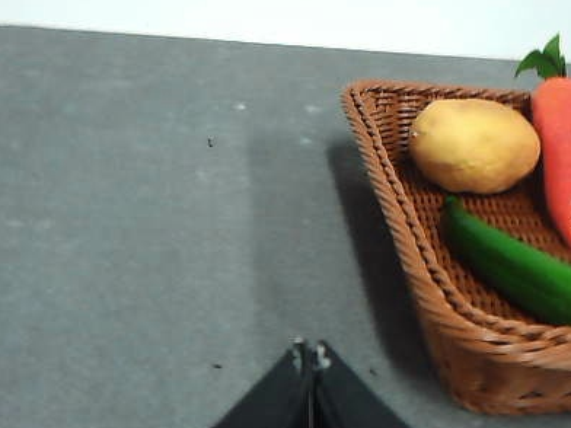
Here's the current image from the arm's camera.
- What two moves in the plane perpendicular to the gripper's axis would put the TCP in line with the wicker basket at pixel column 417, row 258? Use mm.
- Right: 46 mm, down: 41 mm.
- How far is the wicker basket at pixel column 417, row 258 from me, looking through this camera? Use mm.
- Roughly 288 mm.
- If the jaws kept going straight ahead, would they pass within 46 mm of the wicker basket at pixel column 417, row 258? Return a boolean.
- false
